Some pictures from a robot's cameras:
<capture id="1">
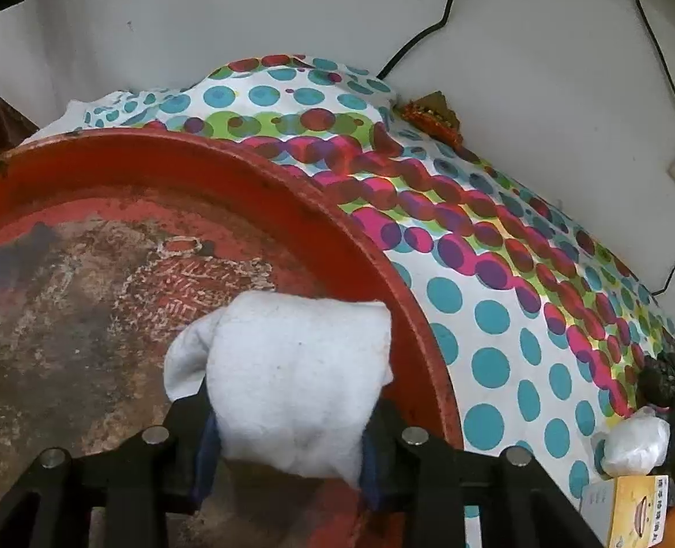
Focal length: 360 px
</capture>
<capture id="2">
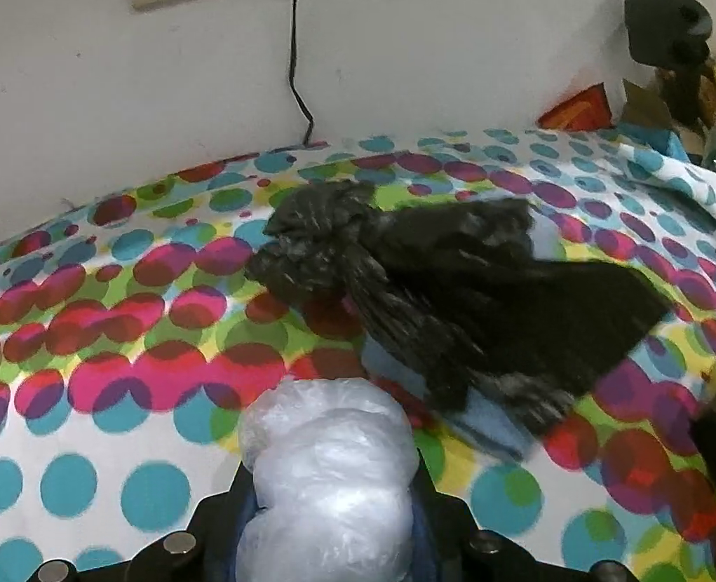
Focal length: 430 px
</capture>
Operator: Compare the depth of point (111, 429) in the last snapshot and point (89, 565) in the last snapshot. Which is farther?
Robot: point (111, 429) in the last snapshot
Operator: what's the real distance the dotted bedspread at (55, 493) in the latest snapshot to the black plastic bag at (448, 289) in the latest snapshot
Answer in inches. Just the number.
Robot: 5.6
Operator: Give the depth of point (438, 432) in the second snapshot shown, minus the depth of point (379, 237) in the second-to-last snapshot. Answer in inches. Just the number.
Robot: -3.3
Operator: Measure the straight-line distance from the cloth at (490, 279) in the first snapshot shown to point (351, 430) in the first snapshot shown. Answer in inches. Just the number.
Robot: 6.7
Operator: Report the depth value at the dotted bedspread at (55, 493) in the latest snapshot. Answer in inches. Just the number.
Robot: 4.3
